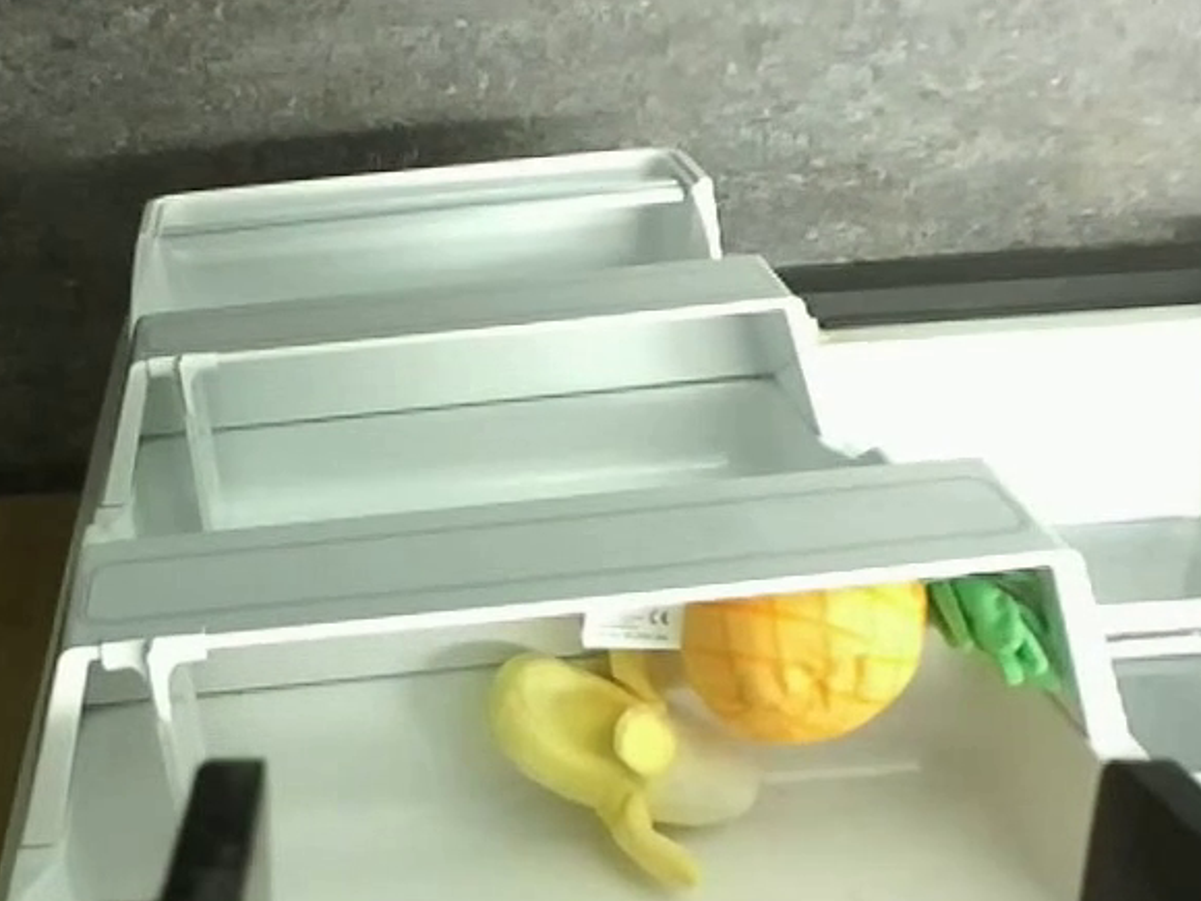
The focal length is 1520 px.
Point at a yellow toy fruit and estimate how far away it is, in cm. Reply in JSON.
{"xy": [798, 661], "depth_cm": 60.1}
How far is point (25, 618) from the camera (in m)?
1.279
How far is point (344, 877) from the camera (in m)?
0.698
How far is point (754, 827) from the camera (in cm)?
70.3
